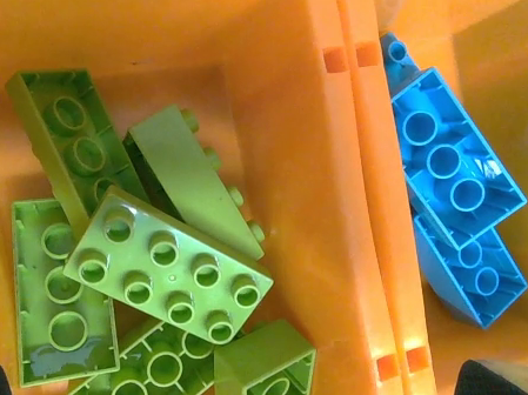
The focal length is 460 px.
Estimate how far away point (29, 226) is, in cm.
15.8
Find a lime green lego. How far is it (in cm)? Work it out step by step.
Pixel: (66, 319)
Opposite edges: (58, 202), (70, 378)
Apparent span = sqrt((70 - 58)^2 + (378 - 202)^2) = 176 px
True span ≈ 5.9 cm
Distance = focal length * true span / apparent span = 460 * 5.9 / 176 = 15.4 cm
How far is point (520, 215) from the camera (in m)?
0.20
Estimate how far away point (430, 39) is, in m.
0.22
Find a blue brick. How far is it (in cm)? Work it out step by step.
Pixel: (479, 281)
Opposite edges: (430, 285), (500, 240)
Apparent span = sqrt((500 - 430)^2 + (285 - 240)^2) = 83 px
True span ≈ 3.6 cm
Distance = focal length * true span / apparent span = 460 * 3.6 / 83 = 20.0 cm
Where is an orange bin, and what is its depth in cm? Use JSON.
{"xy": [231, 31], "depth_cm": 16.0}
